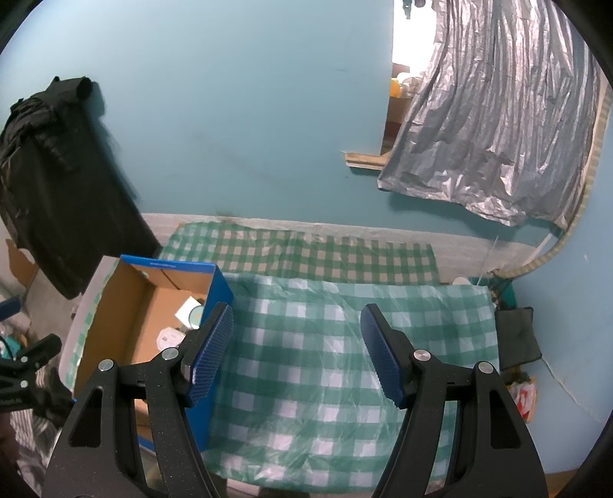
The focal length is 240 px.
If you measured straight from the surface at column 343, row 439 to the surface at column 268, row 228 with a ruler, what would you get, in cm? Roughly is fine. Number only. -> 81
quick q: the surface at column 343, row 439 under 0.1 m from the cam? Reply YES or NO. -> NO.
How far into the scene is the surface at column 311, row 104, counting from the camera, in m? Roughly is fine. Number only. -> 0.55
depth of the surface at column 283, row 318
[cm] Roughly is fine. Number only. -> 41
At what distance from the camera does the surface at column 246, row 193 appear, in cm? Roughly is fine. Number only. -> 85
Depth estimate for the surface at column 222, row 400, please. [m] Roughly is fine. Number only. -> 0.32
